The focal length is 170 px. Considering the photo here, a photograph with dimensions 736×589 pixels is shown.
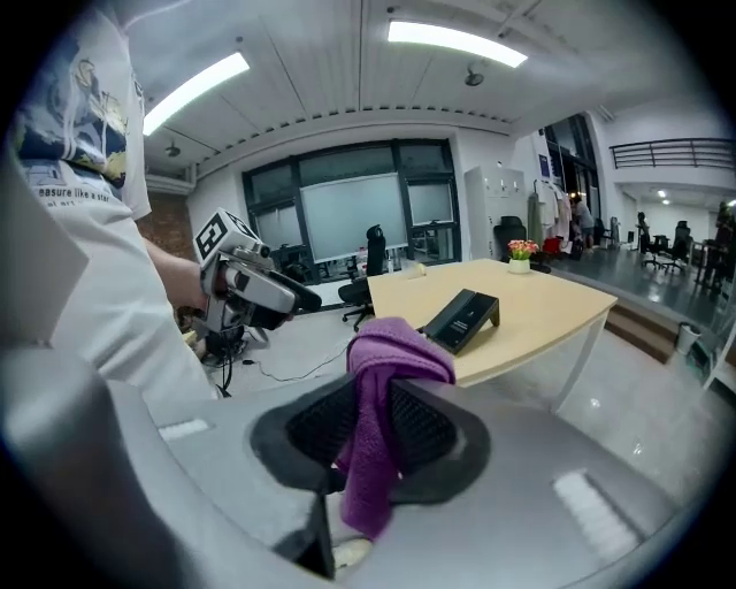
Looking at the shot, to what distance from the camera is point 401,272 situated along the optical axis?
1189mm

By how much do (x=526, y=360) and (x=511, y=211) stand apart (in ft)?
8.467

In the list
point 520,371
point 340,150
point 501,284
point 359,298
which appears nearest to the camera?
point 501,284

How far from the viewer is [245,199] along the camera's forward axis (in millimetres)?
2216

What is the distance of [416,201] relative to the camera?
2559 mm

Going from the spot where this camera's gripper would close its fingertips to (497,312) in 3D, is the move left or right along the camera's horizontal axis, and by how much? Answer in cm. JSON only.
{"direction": "right", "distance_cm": 33.4}

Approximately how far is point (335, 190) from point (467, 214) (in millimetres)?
2031

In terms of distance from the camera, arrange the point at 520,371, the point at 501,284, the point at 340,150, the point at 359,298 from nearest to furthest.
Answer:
1. the point at 501,284
2. the point at 520,371
3. the point at 359,298
4. the point at 340,150

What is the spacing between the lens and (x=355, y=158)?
231.1cm

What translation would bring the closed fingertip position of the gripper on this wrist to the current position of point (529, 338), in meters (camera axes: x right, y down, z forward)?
(0.400, 0.068, 0.241)

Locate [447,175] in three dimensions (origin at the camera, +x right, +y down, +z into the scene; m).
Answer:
(1.201, -1.878, 2.416)

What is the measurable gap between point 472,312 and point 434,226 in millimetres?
2636

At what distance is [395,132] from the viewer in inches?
80.15

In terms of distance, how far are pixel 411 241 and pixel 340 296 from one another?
1.500 metres

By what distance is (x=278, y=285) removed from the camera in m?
0.180

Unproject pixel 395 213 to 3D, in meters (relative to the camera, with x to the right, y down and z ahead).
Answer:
(0.329, -1.208, 2.579)

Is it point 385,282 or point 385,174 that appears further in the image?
point 385,174

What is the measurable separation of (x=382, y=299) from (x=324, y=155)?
2.709 meters

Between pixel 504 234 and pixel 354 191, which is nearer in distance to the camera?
pixel 504 234

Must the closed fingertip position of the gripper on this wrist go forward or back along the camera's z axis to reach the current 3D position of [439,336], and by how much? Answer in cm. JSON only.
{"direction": "forward", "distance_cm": 28.7}

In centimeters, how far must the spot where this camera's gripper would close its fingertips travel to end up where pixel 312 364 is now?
160.5

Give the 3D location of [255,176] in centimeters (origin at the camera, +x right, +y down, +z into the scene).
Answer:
(-191.7, -186.2, 222.6)

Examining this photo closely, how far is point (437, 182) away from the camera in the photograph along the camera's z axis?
2.481m

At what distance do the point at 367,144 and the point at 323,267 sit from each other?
6.782 ft

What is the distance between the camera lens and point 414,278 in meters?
0.993

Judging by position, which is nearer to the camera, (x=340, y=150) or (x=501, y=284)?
(x=501, y=284)

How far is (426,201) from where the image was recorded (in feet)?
8.425
